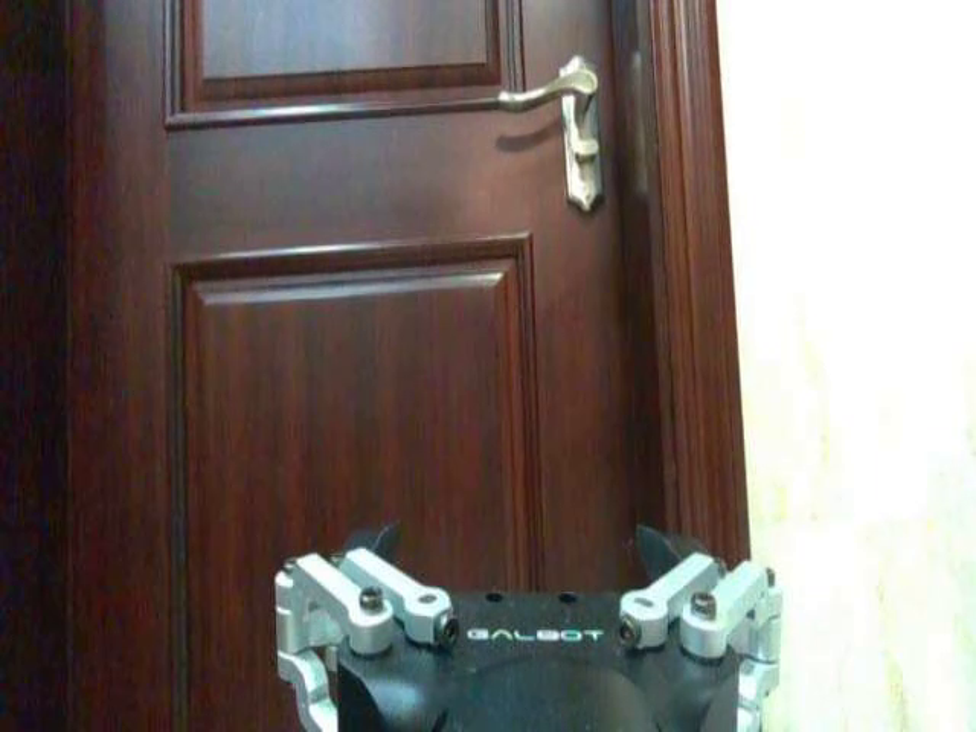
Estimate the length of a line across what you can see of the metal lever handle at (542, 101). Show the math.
True size ≈ 10.1 cm
Opposite edges: (513, 110), (596, 86)
Size in pixels = sqrt((596 - 513)^2 + (110 - 86)^2) = 86 px
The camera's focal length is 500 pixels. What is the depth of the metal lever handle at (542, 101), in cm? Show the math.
Distance from the camera = focal length * true size / size in pixels = 500 * 10.1 / 86 = 58.7 cm
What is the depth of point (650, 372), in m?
0.539
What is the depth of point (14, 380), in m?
0.523
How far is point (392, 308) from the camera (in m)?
0.604
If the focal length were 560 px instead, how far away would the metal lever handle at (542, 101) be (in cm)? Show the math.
Distance from the camera = focal length * true size / size in pixels = 560 * 10.1 / 86 = 65.8 cm
